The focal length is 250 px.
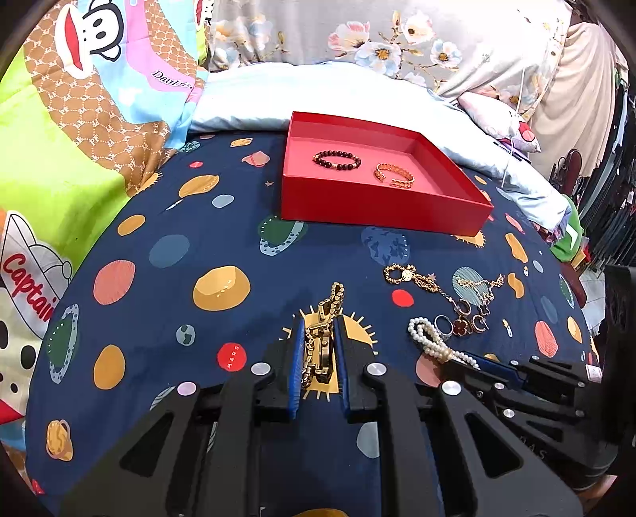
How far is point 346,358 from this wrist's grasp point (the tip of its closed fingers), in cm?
4.8

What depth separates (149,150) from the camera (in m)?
0.270

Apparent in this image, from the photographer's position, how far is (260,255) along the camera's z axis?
0.202 meters

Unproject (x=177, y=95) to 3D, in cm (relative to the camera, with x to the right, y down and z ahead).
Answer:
(-27.0, -31.1, 33.4)

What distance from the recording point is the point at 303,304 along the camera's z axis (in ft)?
0.581

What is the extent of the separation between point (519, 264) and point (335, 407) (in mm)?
300

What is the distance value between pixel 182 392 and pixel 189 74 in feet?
2.160

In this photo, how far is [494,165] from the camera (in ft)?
1.447

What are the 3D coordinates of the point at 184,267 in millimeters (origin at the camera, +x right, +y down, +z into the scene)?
(-111, 8, 182)

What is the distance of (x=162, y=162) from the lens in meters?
0.301

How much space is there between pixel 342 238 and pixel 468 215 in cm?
14.9

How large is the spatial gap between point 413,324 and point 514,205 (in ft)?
1.455

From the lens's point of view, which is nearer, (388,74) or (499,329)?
(499,329)

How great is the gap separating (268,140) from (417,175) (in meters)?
0.248

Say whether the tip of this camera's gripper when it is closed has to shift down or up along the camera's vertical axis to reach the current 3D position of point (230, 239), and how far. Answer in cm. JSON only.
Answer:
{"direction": "up", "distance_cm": 5.1}

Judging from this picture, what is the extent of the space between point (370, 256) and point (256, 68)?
37.41 inches

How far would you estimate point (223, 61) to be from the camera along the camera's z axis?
796 millimetres

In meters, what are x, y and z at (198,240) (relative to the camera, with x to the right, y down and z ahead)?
(-0.109, -0.016, 0.203)

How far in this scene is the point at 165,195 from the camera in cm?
24.5

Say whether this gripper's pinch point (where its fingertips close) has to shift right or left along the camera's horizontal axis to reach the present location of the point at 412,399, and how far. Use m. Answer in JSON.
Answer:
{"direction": "right", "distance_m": 0.029}

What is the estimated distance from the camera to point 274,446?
4.19 inches

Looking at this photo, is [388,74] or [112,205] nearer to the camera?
[112,205]

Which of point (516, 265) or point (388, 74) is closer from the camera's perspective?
point (516, 265)

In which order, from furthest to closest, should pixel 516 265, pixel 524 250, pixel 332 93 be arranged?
1. pixel 332 93
2. pixel 524 250
3. pixel 516 265

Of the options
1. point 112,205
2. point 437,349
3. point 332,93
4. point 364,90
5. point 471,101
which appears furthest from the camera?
point 471,101

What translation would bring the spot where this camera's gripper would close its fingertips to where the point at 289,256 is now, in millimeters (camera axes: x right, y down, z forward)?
(-24, -36, 76)

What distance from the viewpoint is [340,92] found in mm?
583
